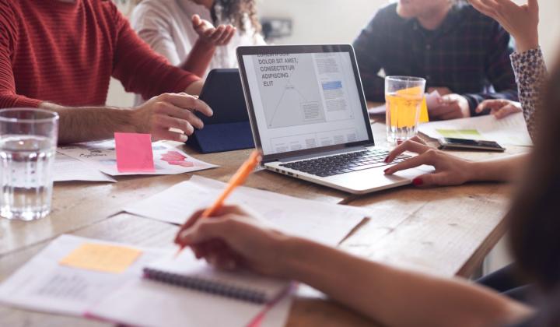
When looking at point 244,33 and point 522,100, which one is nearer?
point 522,100

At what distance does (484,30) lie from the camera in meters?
2.32

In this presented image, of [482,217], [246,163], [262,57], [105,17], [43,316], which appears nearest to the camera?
[43,316]

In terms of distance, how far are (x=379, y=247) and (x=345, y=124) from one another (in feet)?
1.89

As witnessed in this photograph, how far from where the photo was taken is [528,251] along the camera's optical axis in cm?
41

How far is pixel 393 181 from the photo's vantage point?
106 cm

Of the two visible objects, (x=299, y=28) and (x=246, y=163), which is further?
(x=299, y=28)

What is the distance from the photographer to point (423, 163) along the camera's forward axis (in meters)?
1.11

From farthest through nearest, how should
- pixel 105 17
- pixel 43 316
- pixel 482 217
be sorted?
1. pixel 105 17
2. pixel 482 217
3. pixel 43 316

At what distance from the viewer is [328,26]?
11.0ft

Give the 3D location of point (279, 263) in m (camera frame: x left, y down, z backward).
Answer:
(0.00, 0.11, -0.62)

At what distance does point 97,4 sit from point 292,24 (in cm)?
168

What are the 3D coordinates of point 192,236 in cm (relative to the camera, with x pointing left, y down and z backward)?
(10, 8, -64)

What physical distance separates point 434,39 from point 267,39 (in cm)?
127

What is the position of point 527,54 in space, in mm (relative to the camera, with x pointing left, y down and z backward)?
(-604, -266, -1369)

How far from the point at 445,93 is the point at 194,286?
161 centimetres

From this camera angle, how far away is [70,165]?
1.11 meters

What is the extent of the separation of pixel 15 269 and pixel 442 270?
20.3 inches

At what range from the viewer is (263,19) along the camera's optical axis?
3.40m

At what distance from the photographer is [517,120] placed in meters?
1.74

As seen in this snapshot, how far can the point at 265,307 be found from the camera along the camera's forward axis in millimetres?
587

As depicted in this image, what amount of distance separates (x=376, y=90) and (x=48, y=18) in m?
1.17
